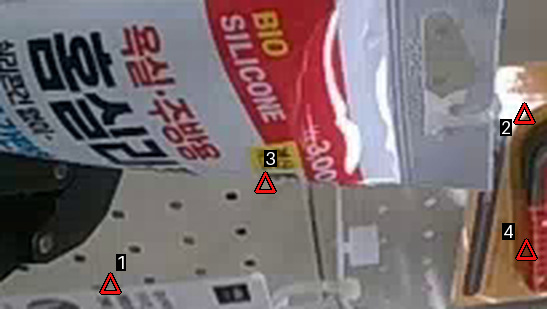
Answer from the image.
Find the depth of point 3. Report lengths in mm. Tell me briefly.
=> 314 millimetres.
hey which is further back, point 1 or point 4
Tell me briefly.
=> Point 1 is more distant.
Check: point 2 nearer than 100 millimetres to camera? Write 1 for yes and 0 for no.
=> 0
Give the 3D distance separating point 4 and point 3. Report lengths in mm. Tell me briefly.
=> Around 140 millimetres, point to point.
